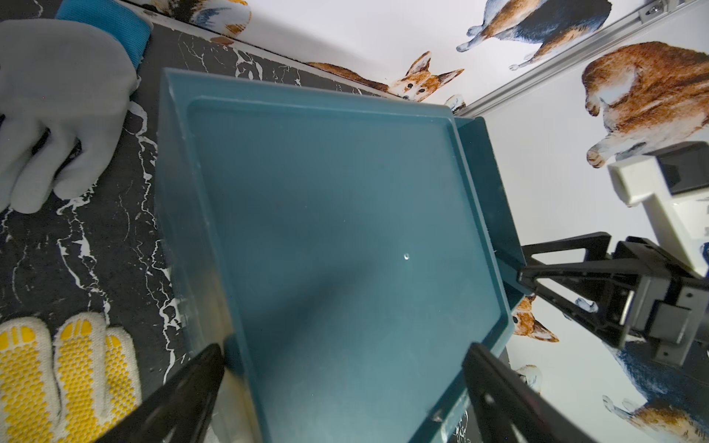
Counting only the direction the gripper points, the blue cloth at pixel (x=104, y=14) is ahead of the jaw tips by 24.1 centimeters.
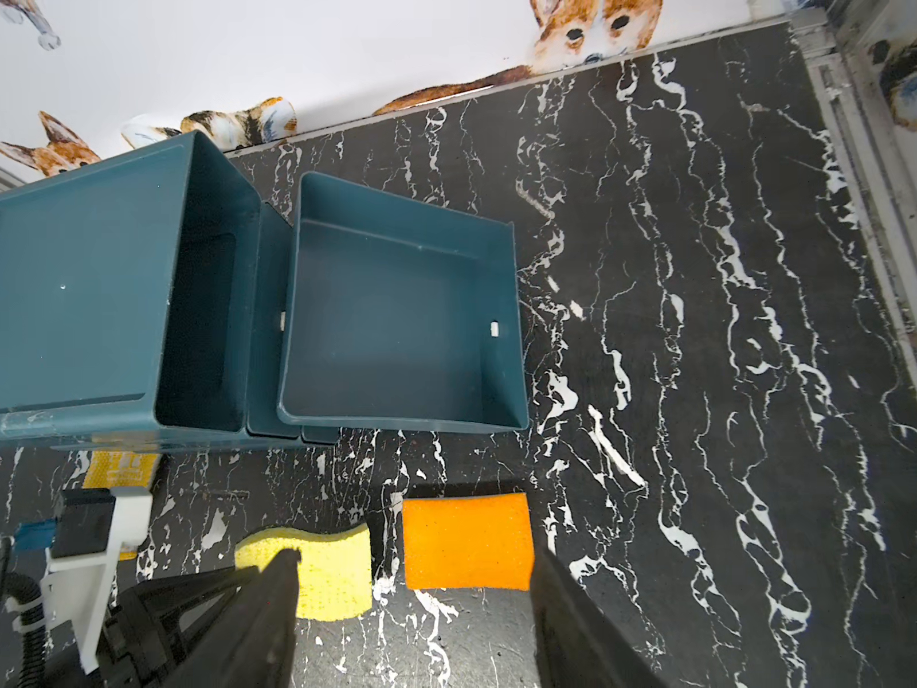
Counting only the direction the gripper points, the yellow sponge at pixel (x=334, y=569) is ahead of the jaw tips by 15.6 centimeters.
